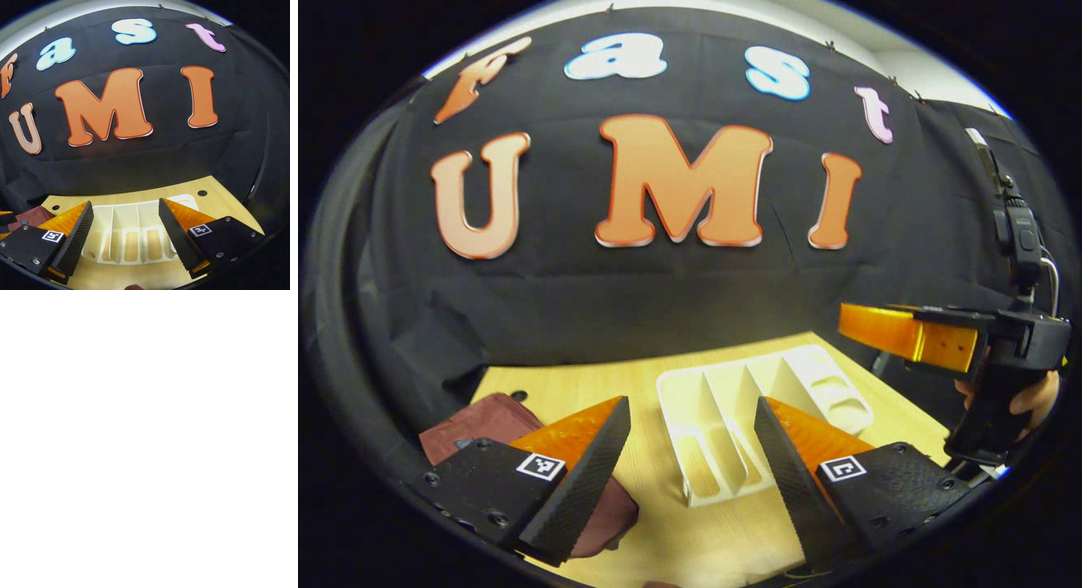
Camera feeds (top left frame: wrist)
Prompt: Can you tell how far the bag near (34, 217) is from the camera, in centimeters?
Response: 34.1 cm

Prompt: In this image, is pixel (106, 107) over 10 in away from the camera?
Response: Yes

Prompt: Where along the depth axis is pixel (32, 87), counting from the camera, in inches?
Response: 14.9 in

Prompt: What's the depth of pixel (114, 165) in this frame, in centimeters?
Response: 58.8 cm

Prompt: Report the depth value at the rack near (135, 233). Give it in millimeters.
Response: 407 mm

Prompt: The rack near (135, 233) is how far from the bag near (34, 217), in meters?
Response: 0.473 m

